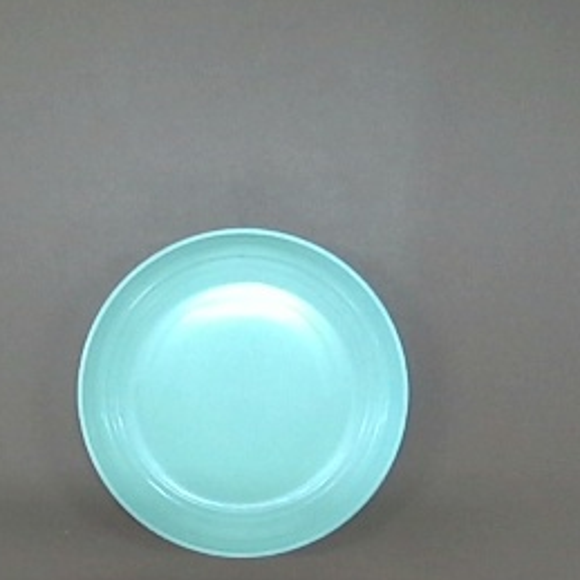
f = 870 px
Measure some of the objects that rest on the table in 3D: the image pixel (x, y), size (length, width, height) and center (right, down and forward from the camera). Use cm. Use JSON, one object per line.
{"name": "light green plate", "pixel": [242, 393], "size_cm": [19.3, 19.3, 2.1], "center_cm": [-2.9, 6.3, 53.1]}

